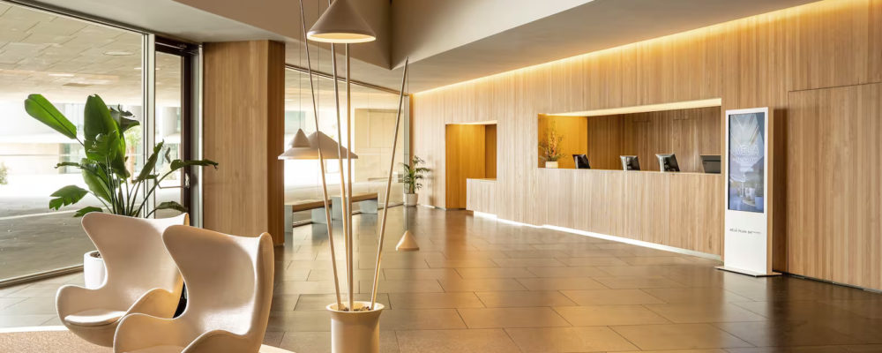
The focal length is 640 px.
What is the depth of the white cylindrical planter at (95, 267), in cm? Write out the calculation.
Edges: (94, 250), (94, 288)
True span ≈ 28.6 cm
Span in pixels = 288 − 250 = 38 px
Depth = focal length × true span ÷ span in pixels = 640 × 28.6 ÷ 38 = 481.7 cm
